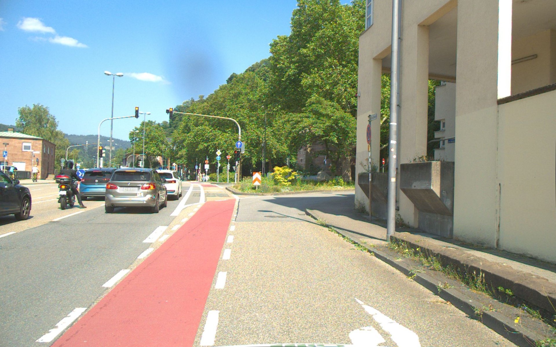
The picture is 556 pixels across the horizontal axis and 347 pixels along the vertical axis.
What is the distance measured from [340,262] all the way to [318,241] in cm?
239

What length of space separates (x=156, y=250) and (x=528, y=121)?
23.5 feet

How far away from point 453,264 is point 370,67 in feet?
35.9

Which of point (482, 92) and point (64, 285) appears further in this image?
point (482, 92)

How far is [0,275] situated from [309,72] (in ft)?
145

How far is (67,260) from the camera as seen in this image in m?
7.78

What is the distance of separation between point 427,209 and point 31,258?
8.98m

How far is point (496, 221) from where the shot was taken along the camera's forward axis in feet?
30.0

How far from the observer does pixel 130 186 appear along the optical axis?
630 inches

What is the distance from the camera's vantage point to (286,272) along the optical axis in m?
7.12

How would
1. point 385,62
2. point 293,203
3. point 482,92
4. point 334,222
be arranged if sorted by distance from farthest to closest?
point 293,203, point 385,62, point 334,222, point 482,92

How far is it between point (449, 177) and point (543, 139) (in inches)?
115

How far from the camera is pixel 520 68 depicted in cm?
1415

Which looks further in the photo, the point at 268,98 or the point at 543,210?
the point at 268,98

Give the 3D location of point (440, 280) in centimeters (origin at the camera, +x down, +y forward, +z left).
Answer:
(144, 638, -215)

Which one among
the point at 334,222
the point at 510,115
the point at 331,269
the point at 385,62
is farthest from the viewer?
the point at 385,62

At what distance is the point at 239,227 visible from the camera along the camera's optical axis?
12.5 m

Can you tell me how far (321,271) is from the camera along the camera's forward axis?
23.6ft

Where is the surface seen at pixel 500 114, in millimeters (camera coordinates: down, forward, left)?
(-1047, 9159, -4272)

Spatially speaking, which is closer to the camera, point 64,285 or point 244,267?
point 64,285

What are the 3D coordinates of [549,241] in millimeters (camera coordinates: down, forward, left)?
(1122, 7758, -4423)

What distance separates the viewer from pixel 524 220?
8.37 meters

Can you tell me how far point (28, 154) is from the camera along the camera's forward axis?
7708cm
